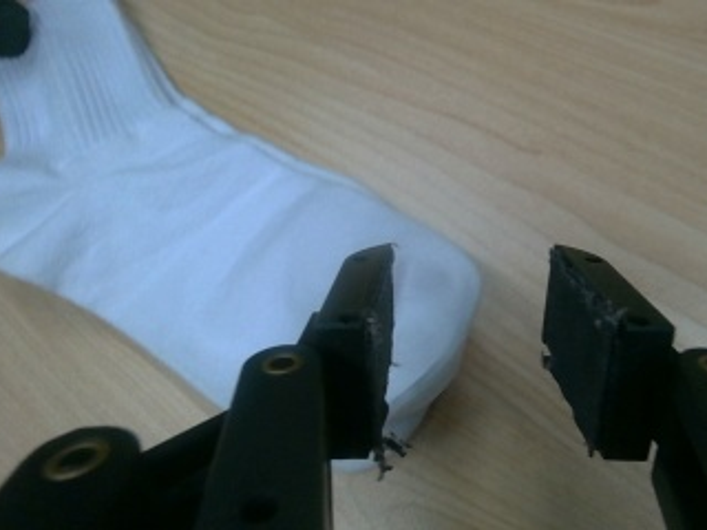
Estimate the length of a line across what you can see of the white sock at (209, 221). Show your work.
Actual size ≈ 8.7 cm
Opposite edges: (128, 335), (265, 145)
Size in the image = sqrt((265 - 128)^2 + (335 - 145)^2) = 234 px
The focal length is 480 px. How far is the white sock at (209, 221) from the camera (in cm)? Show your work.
Depth = focal length * actual size / size in the image = 480 * 8.7 / 234 = 17.8 cm
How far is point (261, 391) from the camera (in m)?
0.06
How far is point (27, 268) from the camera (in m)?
0.18
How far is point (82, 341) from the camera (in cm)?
17.1
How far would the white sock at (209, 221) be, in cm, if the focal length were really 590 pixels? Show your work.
Depth = focal length * actual size / size in the image = 590 * 8.7 / 234 = 21.9 cm
